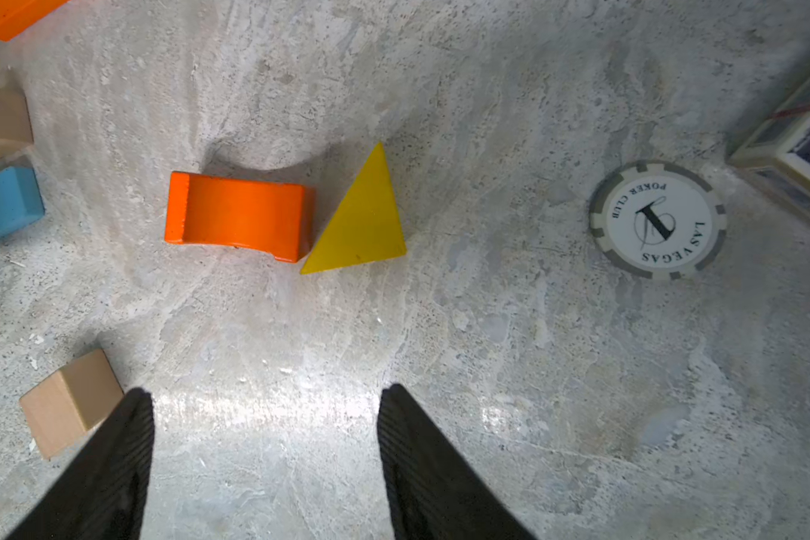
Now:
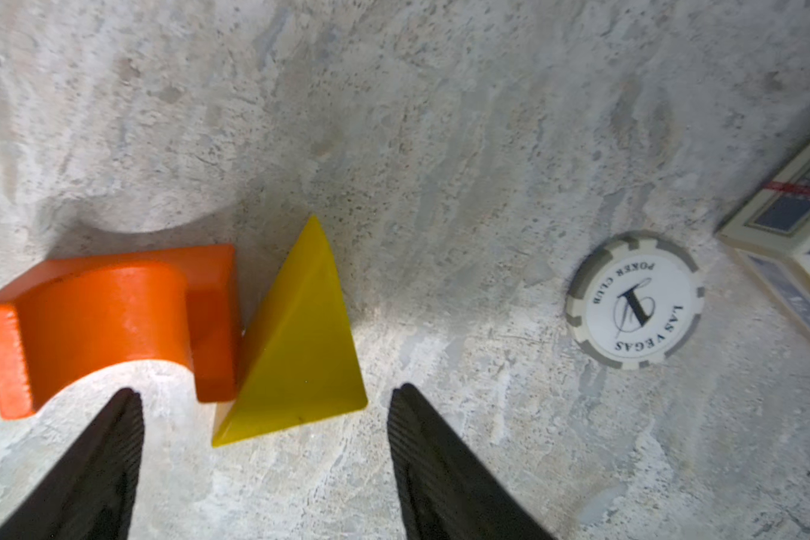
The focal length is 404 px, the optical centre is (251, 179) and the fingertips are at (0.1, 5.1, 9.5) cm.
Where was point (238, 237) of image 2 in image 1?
[326, 167]
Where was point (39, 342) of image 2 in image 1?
[196, 203]
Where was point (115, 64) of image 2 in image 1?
[256, 63]
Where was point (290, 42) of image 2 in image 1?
[360, 42]
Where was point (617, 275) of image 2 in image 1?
[631, 194]
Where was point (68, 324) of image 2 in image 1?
[218, 199]
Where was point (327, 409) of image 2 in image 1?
[379, 253]
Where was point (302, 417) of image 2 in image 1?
[360, 256]
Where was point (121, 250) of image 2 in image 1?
[251, 177]
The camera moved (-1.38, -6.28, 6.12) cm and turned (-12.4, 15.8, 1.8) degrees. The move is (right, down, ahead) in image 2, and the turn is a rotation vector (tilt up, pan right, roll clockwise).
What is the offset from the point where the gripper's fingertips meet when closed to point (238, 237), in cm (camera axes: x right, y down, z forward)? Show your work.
Match in image 1: (326, 167)
Lens distortion: small
Corrected for the turn = (326, 167) rotated by (12.4, -15.8, -1.8) degrees = (212, 77)
Disparity in y = 77 − 237 = -160 px
Pixels from centre = 77 − 179 = -102 px
Depth = (focal length × move down − pixels from centre × move ahead) ÷ disparity = (404 × (-6.28) − (-102) × 6.12) ÷ (-160) = (-2537.12 − (-624.24)) ÷ (-160) = -1912.88 ÷ (-160) = 12.0 cm
Right of the camera = (x − centre x) × depth ÷ focal length = (238 − 251) × 12.0 ÷ 404 = -0.4 cm
Down from the camera = (y − centre y) × depth ÷ focal length = (237 − 179) × 12.0 ÷ 404 = 1.7 cm
Offset = (right, down, depth) − fingertips = (-0.4, 1.7, 12.0) − (0.1, 5.1, 9.5) = (-0.5, -3.4, 2.5) cm
Would the fingertips close on that exact spot? no
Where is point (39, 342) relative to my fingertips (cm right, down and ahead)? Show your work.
Match in image 1: (196, 203)
Lens distortion: small
Corrected for the turn = (196, 203) rotated by (12.4, -15.8, -1.8) degrees = (73, 117)
Disparity in y = 117 − 342 = -225 px
Pixels from centre = 117 − 179 = -62 px
Depth = (focal length × move down − pixels from centre × move ahead) ÷ disparity = (404 × (-6.28) − (-62) × 6.12) ÷ (-225) = (-2537.12 − (-379.44)) ÷ (-225) = -2157.68 ÷ (-225) = 9.6 cm
Right of the camera ≈ -5.1 cm
Down from the camera ≈ 3.6 cm
Offset = (right, down, depth) − fingertips = (-5.1, 3.6, 9.6) − (0.1, 5.1, 9.5) = (-5.2, -1.5, 0.1) cm
Would the fingertips close on that exact spot? no
